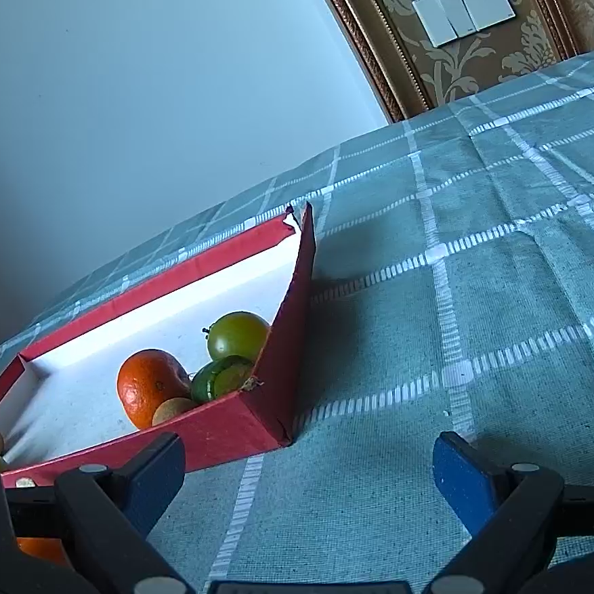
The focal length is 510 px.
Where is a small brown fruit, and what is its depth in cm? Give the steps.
Position in the image: (173, 408)
Opposite edges: (152, 418), (190, 399)
Size in the image = √((190 - 152)² + (418 - 399)²) = 42 px
Actual size ≈ 2.0 cm
Depth = focal length × actual size / size in the image = 510 × 2.0 / 42 = 24.3 cm
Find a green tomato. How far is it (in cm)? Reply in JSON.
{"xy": [238, 331], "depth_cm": 25.4}
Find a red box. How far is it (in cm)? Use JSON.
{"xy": [260, 270], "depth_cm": 37.1}
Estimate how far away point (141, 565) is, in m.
0.06
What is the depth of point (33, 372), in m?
0.45
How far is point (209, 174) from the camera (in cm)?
88.9
